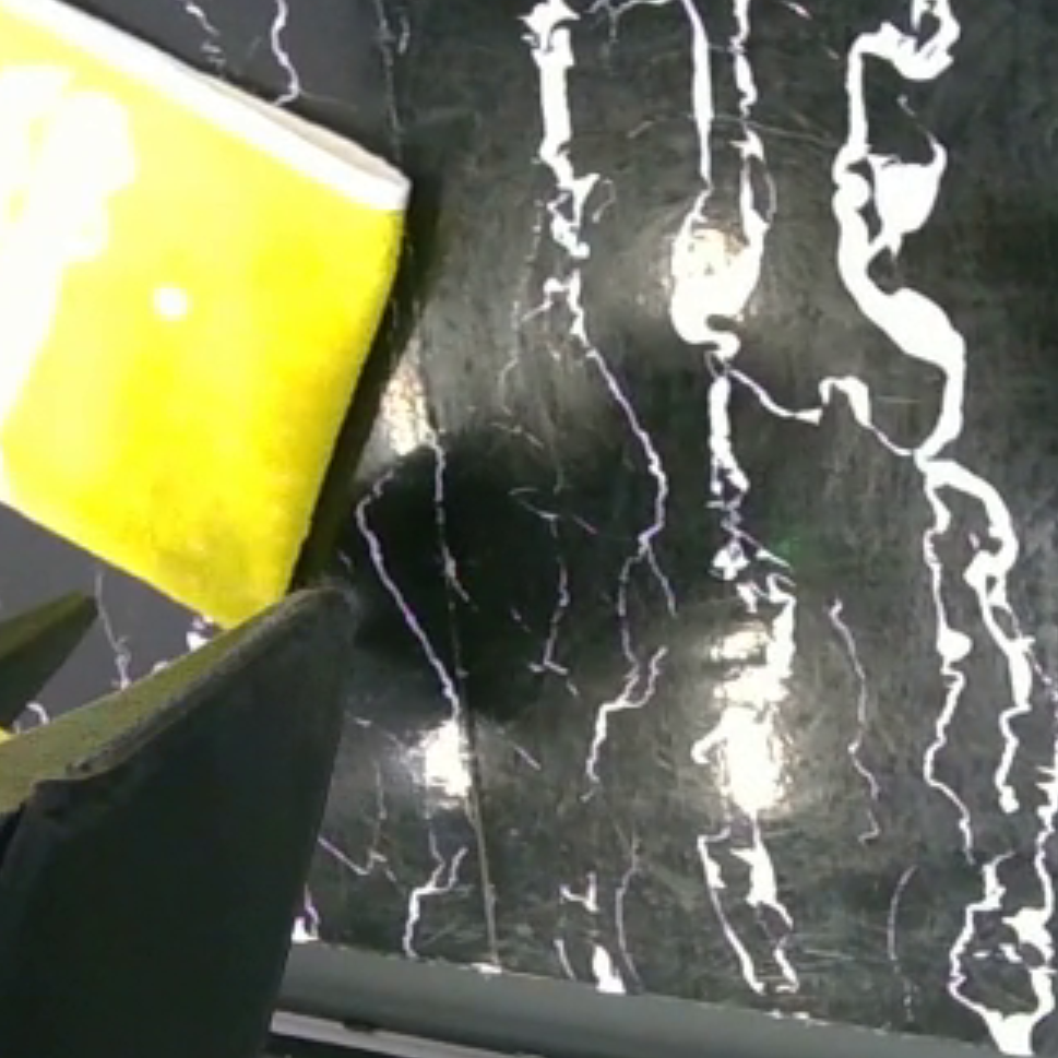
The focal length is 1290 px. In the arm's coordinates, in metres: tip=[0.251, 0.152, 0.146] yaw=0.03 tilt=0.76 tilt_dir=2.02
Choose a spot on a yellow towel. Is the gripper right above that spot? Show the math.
Yellow towel: at (50, 257)
Going straight down, the gripper lands at: (948, 435)
Error right in the image ≈ -0.229 m
Error up in the image ≈ 0.039 m
Image right, in the arm's axes = (cos(yaw), sin(yaw)) = (cos(0.03), sin(0.03)) = (1.000, 0.030)
Image up, in the arm's axes = (-sin(yaw), cos(yaw)) = (-0.030, 1.000)
Move = error right × image right + error up × image up = -0.229 × (1.000, 0.030) + 0.039 × (-0.030, 1.000) = (-0.230, 0.032) m
Goal = tip + move = (0.251, 0.152) + (-0.230, 0.032) = (0.021, 0.184) m
Length of the move = √((-0.230)² + 0.032²) = 0.232 m
Lined up (within 0.02 m)? 0.232 ≥ 0.02, so no
